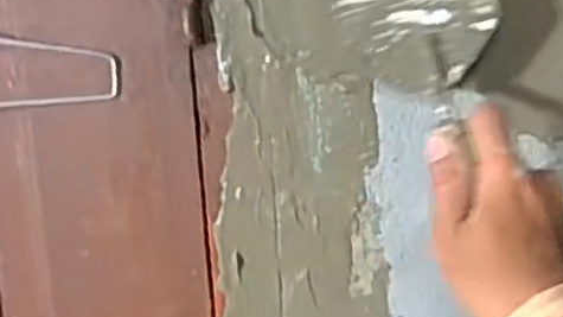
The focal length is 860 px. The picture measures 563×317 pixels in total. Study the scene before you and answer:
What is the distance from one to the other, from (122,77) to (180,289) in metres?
0.143

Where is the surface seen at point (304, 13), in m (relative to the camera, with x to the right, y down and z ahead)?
(0.015, -0.091, 0.552)

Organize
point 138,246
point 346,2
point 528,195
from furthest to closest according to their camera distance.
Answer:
point 138,246
point 346,2
point 528,195

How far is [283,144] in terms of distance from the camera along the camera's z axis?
0.568 metres

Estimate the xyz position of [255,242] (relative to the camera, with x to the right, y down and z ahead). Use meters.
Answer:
(-0.017, 0.056, 0.577)

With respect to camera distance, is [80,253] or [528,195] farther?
[80,253]

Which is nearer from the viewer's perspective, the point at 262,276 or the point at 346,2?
the point at 346,2

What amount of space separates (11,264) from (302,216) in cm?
19.6

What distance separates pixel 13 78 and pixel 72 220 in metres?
0.097

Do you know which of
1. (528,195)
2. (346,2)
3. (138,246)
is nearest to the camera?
(528,195)

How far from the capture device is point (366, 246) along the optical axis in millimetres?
579

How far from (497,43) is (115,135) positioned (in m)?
0.253

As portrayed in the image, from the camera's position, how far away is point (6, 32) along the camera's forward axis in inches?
22.11

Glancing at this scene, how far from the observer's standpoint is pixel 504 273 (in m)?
0.430

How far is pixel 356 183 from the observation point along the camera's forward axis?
0.573 metres

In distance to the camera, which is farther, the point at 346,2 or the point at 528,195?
the point at 346,2

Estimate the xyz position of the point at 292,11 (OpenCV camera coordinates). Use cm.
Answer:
(0.7, -9.2, 55.2)

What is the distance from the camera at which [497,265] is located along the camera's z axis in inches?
17.00

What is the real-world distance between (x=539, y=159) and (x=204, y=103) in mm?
224

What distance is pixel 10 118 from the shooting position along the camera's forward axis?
1.874 feet

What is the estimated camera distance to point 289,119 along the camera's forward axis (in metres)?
0.565

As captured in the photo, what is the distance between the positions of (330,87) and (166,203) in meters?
0.131

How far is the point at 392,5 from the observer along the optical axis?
52.0 centimetres
